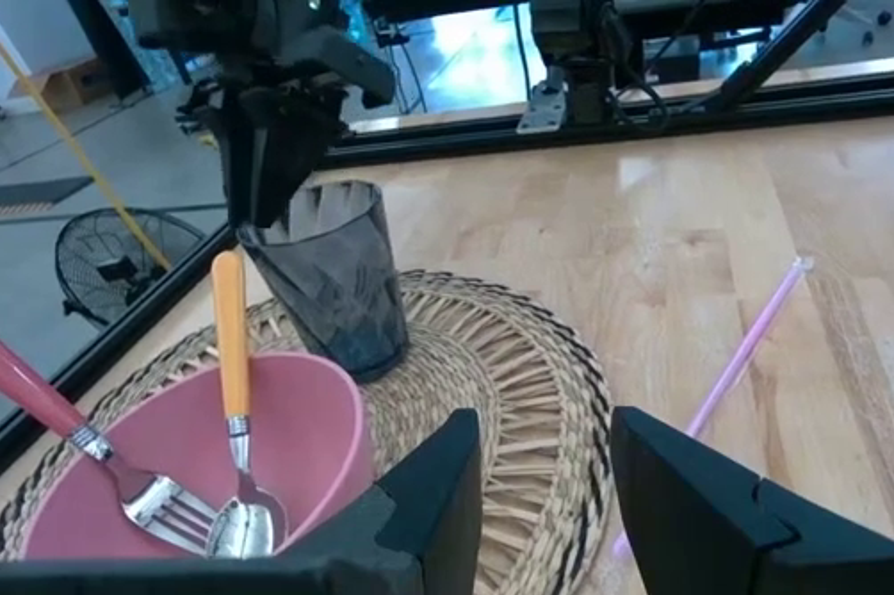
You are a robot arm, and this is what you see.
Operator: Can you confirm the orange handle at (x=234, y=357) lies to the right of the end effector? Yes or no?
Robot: no
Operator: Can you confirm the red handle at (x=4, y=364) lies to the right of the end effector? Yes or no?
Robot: no
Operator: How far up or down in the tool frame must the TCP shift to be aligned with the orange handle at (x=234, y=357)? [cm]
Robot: 6.3 cm down
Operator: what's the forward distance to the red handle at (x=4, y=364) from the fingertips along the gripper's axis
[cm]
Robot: 14.2 cm
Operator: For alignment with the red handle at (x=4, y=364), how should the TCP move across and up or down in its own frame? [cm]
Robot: 23.3 cm left; 5.0 cm down
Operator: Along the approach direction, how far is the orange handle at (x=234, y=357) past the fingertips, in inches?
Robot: 7.1 in
